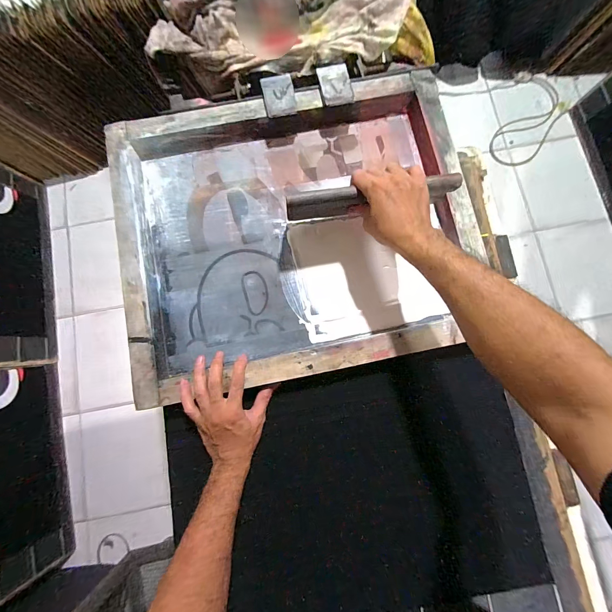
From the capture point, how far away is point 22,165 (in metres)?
1.247

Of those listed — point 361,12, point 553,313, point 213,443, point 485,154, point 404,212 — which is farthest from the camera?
point 485,154

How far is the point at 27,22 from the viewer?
0.856m

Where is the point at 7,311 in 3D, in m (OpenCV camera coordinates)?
(-1.130, 0.019, 1.147)

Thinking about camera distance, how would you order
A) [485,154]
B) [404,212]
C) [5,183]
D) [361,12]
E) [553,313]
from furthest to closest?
[485,154] → [5,183] → [361,12] → [404,212] → [553,313]

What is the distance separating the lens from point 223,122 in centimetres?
52.1

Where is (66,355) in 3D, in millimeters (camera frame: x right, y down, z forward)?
(-1024, 211, 1294)

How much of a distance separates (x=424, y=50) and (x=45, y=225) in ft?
5.175

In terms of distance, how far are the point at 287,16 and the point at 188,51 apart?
0.194 m

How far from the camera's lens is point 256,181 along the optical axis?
544 mm

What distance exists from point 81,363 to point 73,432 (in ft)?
0.899

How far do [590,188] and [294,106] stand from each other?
149.5 cm

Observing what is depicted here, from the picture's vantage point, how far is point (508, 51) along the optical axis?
134.6 cm

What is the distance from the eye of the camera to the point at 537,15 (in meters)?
1.289

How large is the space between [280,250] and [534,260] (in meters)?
1.292

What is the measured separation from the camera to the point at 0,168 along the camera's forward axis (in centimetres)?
118.0

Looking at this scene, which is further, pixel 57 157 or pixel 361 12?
pixel 57 157

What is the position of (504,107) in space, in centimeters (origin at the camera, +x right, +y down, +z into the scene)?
(94.2, -94.4, 144.0)

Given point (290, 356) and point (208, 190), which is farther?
point (208, 190)

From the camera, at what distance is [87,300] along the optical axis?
4.407 ft

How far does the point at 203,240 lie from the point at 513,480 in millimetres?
646

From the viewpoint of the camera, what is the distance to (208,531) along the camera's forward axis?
354mm

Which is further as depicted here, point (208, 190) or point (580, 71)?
point (580, 71)
